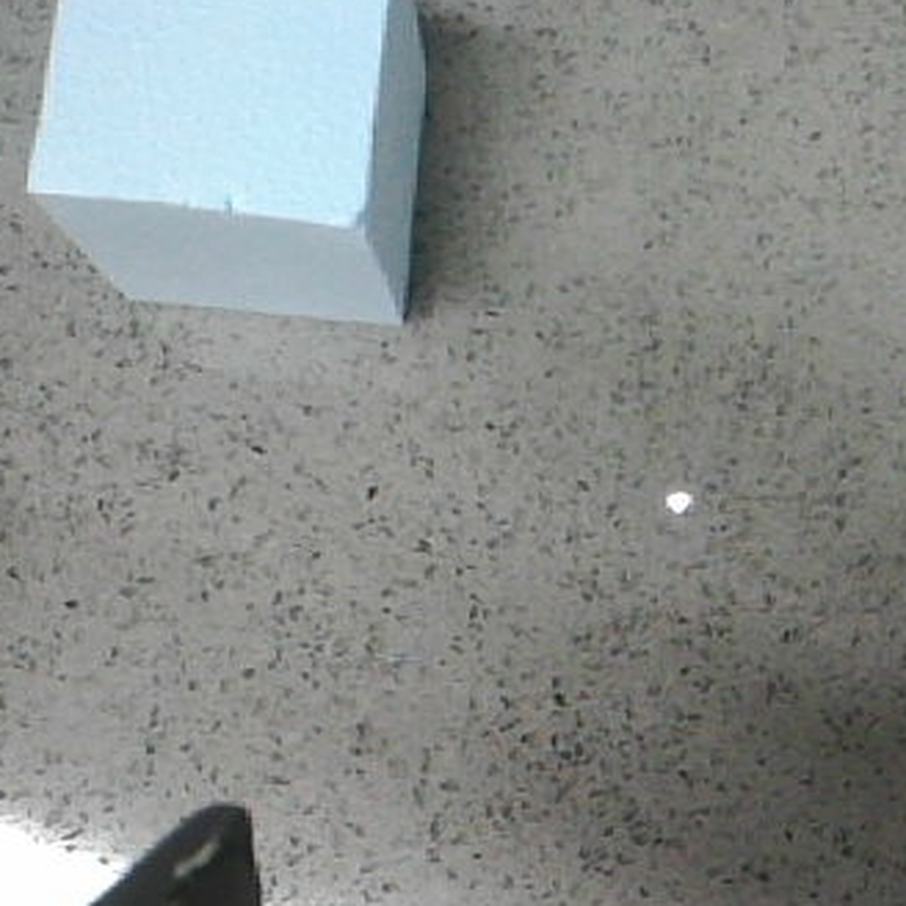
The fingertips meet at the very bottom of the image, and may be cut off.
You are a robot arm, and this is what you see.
- how far forward along the gripper's pointing direction is the pale blue block relative to the finger tips
- 15.0 cm
- Please report the left/right offset of the pale blue block from the gripper.
- left: 8.0 cm
